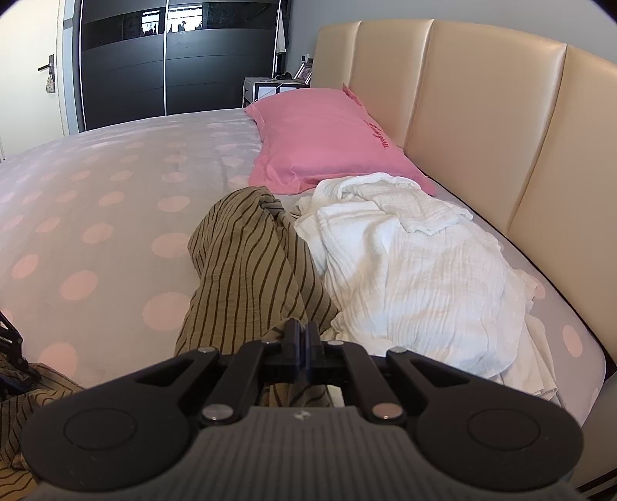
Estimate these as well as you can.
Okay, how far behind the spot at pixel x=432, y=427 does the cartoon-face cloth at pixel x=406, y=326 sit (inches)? Not visible
What's the z-distance of the pink pillow from the camera (inches)? 25.8
Depth reading at the beige padded headboard at pixel x=481, y=108 (inches)? 21.0
Find a crumpled white garment. Give the pixel, then the depth in inches. x=417, y=265, 11.1 in
Is there a dark wardrobe in view? Yes
